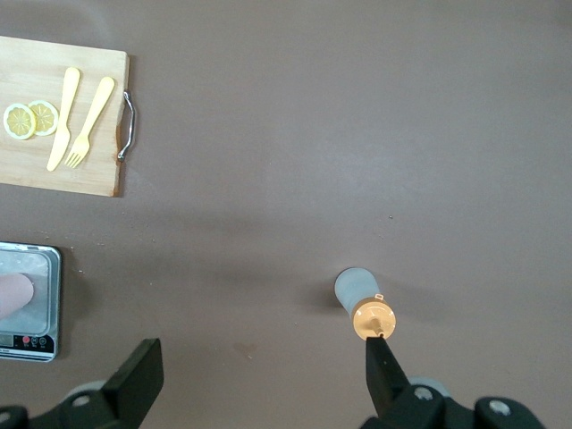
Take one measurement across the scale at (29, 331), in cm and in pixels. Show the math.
Actual size ≈ 20.5 cm
Edge pixels: (30, 245), (30, 360)
Size in pixels = 360 - 245 = 115 px
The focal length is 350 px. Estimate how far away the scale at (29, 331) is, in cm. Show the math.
Distance from the camera = focal length × actual size / size in pixels = 350 × 20.5 / 115 = 62.4 cm
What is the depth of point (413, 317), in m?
0.589
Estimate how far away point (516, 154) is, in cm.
56.2
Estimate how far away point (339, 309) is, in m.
0.594
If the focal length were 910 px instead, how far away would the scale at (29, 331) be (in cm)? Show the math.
Distance from the camera = focal length × actual size / size in pixels = 910 × 20.5 / 115 = 162.2 cm
